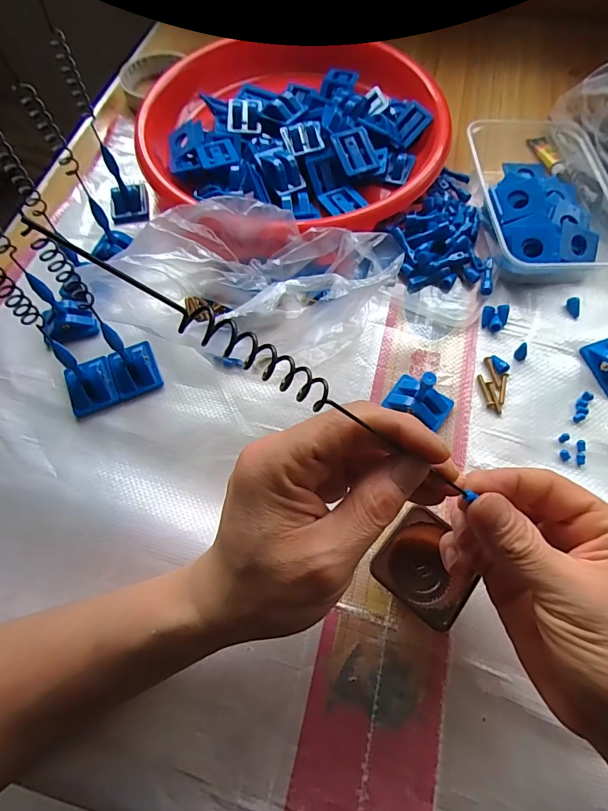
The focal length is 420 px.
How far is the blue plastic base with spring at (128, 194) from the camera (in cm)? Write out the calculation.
Edges: (61, 30), (130, 224)
True span: about 17.3 cm
Span in pixels = sqrt((130 - 61)^2 + (224 - 30)^2) = 206 px
Distance from the camera = focal length * true span / span in pixels = 420 * 17.3 / 206 = 35.3 cm
